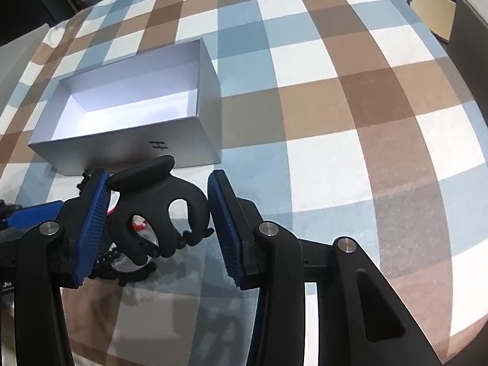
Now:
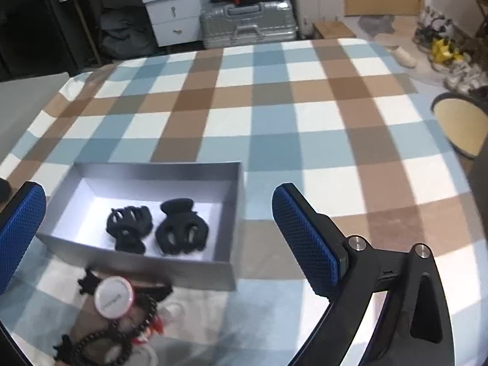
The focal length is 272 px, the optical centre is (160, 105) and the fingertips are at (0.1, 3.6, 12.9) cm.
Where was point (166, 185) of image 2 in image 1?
[142, 80]
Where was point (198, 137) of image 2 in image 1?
[171, 42]
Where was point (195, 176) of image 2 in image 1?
[166, 65]
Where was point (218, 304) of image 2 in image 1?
[205, 178]
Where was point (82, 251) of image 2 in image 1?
[78, 153]
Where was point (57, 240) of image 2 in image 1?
[51, 143]
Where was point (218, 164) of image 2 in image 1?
[181, 45]
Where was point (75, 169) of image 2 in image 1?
[62, 85]
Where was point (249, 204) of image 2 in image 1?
[222, 85]
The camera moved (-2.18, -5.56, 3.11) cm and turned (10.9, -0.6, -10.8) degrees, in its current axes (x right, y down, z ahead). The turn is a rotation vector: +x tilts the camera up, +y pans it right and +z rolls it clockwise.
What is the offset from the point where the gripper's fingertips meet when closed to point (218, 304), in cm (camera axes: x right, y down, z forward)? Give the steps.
In image 1: (205, 178)
Lens distortion: too large to triangulate
Depth by eye ≈ 17.5 cm
Right of the camera ≈ 4.7 cm
Down from the camera ≈ 16.3 cm
From the fingertips = (right, down, depth) - fingertips = (4.7, 16.3, 17.5) - (0.1, 3.6, 12.9) = (4.6, 12.7, 4.6) cm
Would closing now pinch that exact spot? no
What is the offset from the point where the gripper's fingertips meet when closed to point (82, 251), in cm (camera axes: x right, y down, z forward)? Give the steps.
In image 1: (78, 153)
Lens distortion: too large to triangulate
Depth by eye ≈ 20.0 cm
Right of the camera ≈ -6.6 cm
Down from the camera ≈ 12.4 cm
From the fingertips = (right, down, depth) - fingertips = (-6.6, 12.4, 20.0) - (0.1, 3.6, 12.9) = (-6.7, 8.8, 7.1) cm
Would closing now pinch that exact spot? no
